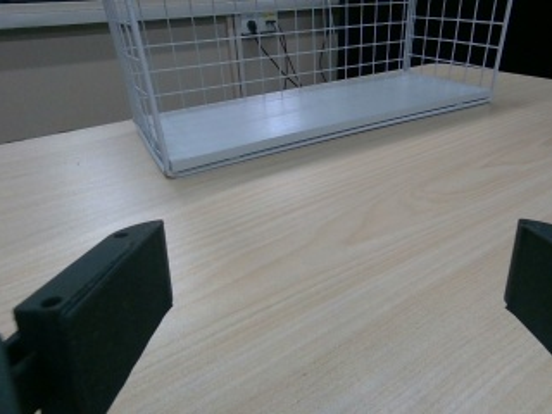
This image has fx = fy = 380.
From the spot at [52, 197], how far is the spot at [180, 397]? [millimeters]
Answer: 219 mm
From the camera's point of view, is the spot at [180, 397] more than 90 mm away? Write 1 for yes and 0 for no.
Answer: 1
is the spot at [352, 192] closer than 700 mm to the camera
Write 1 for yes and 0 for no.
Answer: 1
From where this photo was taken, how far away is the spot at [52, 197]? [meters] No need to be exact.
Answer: 0.30 m
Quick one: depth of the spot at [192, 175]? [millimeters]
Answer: 319 mm
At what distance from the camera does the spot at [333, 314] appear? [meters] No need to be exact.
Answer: 0.17 m
